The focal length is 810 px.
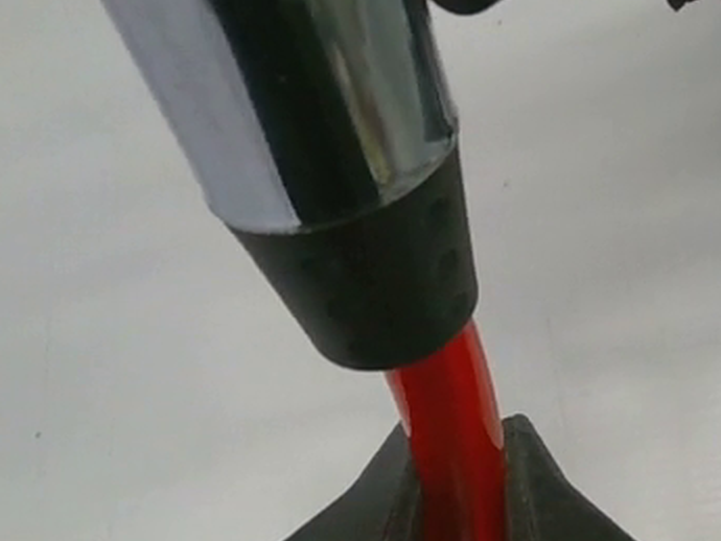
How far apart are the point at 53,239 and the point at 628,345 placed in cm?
35.1

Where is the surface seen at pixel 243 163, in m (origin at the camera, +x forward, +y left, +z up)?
(0.080, 0.011, 0.010)

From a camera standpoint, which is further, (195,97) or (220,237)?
(220,237)

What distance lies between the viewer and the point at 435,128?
85 mm

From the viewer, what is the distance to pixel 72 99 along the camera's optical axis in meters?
0.557

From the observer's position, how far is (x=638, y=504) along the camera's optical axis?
0.312 m

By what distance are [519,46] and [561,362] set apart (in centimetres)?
16.9

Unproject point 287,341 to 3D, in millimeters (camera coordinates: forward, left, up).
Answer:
(417, 36, -36)

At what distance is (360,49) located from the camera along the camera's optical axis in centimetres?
7.5

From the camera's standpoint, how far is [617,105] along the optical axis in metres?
0.379

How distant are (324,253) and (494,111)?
34.0cm

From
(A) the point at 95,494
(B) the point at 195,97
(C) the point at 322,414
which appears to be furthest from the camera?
(A) the point at 95,494

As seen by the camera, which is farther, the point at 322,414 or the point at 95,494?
the point at 95,494

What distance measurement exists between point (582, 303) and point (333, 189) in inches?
11.46

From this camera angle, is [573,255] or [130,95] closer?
[573,255]

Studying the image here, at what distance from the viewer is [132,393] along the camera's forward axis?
0.450 meters

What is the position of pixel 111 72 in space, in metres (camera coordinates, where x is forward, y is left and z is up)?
(0.550, 0.154, 0.124)

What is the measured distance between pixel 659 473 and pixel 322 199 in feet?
0.907

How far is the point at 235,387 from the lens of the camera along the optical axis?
0.422m

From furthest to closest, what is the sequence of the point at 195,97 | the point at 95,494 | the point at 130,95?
the point at 130,95 > the point at 95,494 > the point at 195,97

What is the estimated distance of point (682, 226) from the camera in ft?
1.128

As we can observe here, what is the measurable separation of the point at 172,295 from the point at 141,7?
0.399 metres

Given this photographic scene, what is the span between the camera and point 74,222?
516mm
